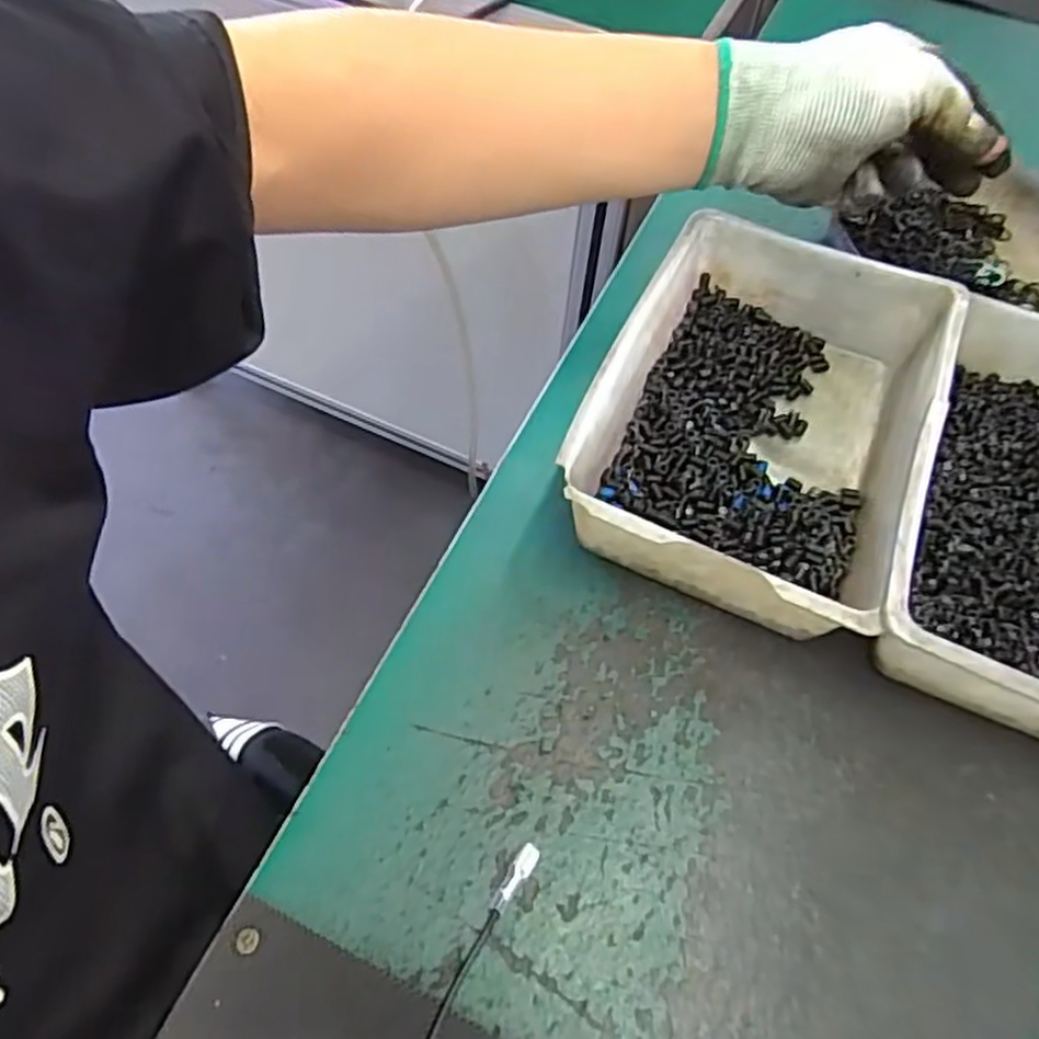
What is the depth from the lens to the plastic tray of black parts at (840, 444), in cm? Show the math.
Edge pixels: (819, 245), (708, 604)
Actual size parallel to the image plane: about 17.4 cm
Size in the image = sqrt((819 - 708)^2 + (604 - 245)^2) = 376 px
Focal length: about 800 px
Distance = focal length * actual size / size in the image = 800 * 17.4 / 376 = 37.0 cm
